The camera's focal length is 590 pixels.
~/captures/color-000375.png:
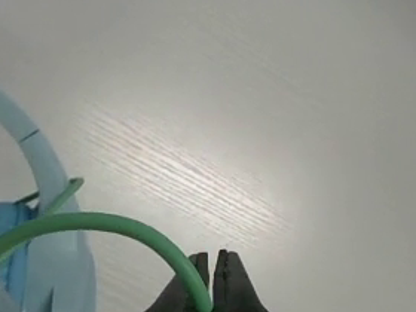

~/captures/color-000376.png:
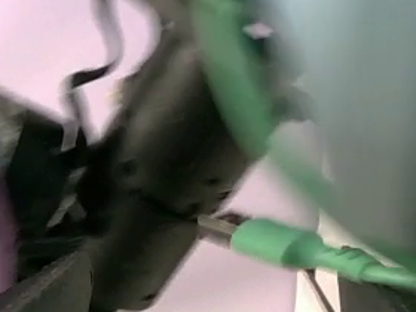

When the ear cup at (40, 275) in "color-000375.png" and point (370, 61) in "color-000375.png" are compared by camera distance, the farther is point (370, 61) in "color-000375.png".
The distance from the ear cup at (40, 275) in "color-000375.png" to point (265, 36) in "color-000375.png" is 31.5 cm.
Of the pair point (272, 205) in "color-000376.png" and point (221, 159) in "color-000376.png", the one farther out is point (272, 205) in "color-000376.png".
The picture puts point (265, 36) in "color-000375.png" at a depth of 49.7 cm.
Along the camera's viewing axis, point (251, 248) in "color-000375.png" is 45.8 cm out.
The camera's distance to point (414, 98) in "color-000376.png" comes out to 8.5 cm.
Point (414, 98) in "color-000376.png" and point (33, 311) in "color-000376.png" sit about 7.6 cm from each other.
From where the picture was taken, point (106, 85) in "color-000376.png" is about 73.2 cm away.
